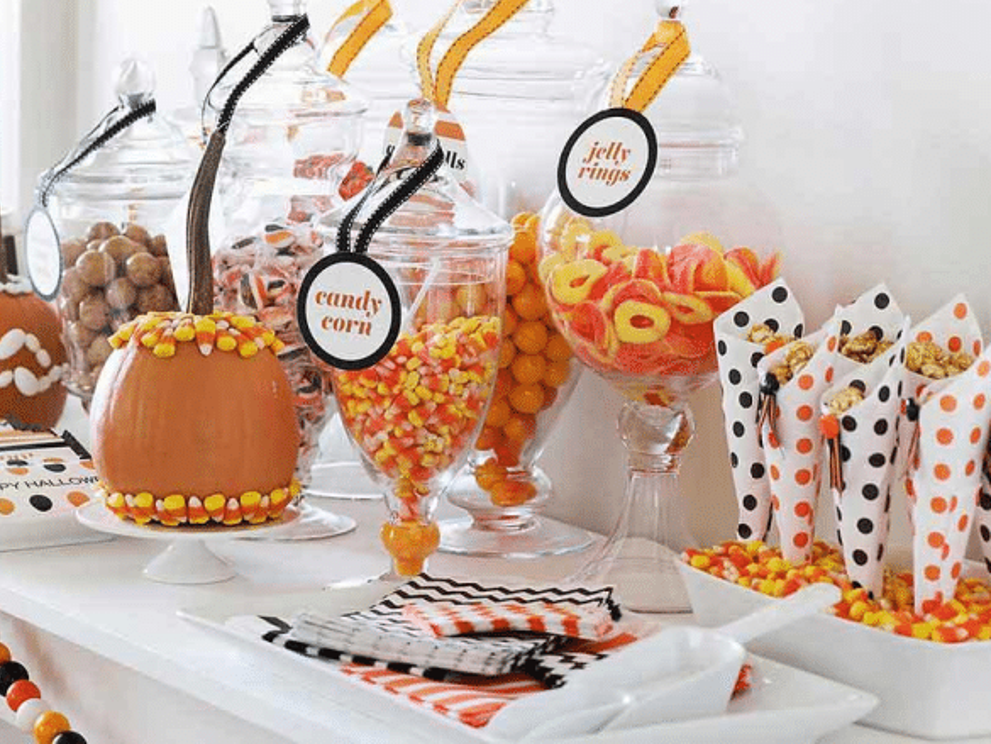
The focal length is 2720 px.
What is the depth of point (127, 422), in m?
1.77
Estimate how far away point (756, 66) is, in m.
1.89
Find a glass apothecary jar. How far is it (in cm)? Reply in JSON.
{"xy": [661, 287], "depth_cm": 173.8}
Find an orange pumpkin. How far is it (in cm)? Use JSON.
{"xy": [195, 405], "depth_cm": 176.6}
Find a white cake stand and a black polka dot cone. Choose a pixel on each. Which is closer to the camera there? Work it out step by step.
White cake stand: pixel (180, 544), depth ~ 180.8 cm
Black polka dot cone: pixel (868, 461), depth ~ 158.2 cm
Compare the depths: 158.2 < 180.8
Closer to the camera: black polka dot cone
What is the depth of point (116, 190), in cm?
208.6
